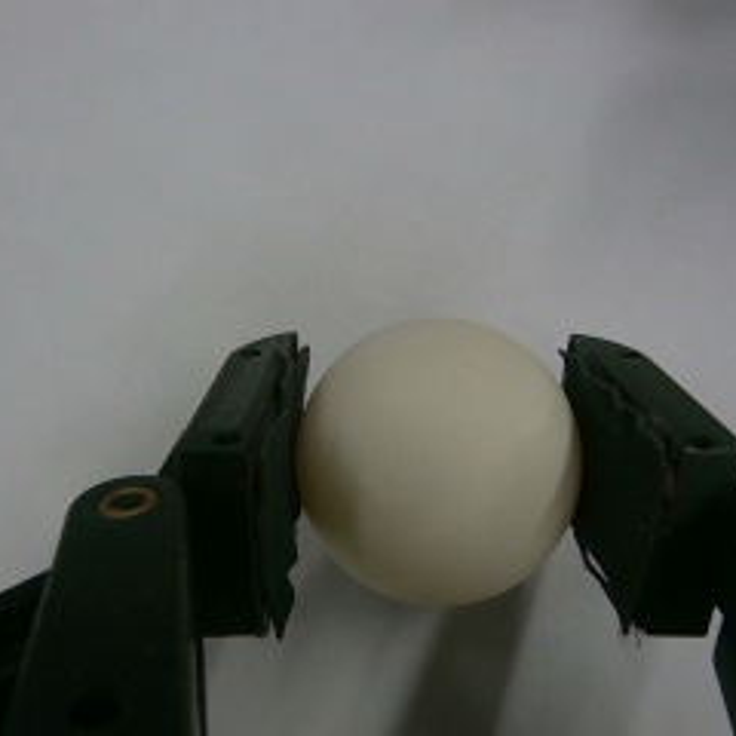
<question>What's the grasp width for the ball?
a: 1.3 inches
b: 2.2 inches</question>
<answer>a: 1.3 inches</answer>
